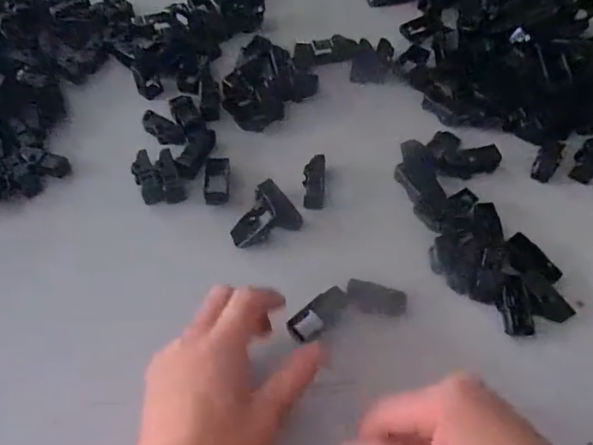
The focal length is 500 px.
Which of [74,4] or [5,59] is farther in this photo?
[74,4]

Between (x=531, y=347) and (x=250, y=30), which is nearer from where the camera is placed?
(x=531, y=347)

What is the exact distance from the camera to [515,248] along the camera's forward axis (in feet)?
1.388

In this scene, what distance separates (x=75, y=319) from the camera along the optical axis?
533 mm

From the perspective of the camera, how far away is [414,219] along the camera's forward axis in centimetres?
43.4

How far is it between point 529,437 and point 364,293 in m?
0.144

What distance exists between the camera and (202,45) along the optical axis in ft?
1.760

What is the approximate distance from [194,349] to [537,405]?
9.90 inches

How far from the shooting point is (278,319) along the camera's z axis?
0.373 m

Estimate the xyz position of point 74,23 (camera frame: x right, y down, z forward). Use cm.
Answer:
(-24.5, -21.9, 53.9)

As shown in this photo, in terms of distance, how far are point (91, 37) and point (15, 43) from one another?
0.249 ft

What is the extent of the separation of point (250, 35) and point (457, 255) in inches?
12.51

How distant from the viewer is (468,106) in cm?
51.2

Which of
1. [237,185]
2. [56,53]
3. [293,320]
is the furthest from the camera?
[56,53]

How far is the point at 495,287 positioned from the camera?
1.339ft

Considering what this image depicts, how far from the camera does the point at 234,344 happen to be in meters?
0.301

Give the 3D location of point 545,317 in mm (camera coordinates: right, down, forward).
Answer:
(193, 74, 403)

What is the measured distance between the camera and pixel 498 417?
0.962 feet

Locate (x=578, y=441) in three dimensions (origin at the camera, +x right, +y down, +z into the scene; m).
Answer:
(0.195, 0.152, 0.361)

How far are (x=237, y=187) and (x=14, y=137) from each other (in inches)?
8.26

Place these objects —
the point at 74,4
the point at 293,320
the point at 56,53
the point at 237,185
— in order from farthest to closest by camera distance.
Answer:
the point at 74,4
the point at 56,53
the point at 237,185
the point at 293,320

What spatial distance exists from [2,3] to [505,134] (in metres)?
0.553

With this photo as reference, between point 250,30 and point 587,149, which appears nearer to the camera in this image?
point 587,149
